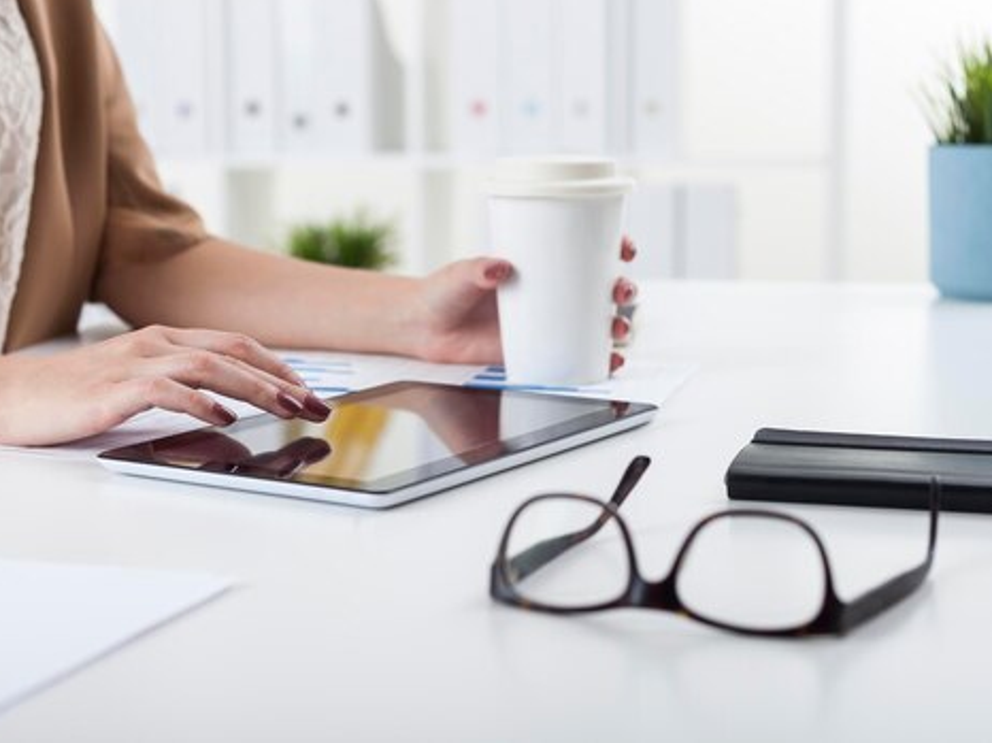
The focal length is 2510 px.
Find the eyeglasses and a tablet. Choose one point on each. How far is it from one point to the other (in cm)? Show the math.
Eyeglasses: pixel (703, 571), depth: about 105.2 cm
Tablet: pixel (384, 441), depth: about 124.2 cm
Offset in the image plane: about 14.8 cm
Depth offset = 124.2 - 105.2 = 19.0 cm
Distance = sqrt(offset in the image plane^2 + depth offset^2) = sqrt(14.8^2 + 19.0^2) = 24.1 cm
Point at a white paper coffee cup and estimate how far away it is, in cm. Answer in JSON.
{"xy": [556, 265], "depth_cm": 140.2}
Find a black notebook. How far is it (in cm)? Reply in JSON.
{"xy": [897, 471], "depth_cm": 115.7}
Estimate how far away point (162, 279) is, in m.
1.78
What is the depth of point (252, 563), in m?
1.07
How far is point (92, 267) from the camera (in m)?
1.82
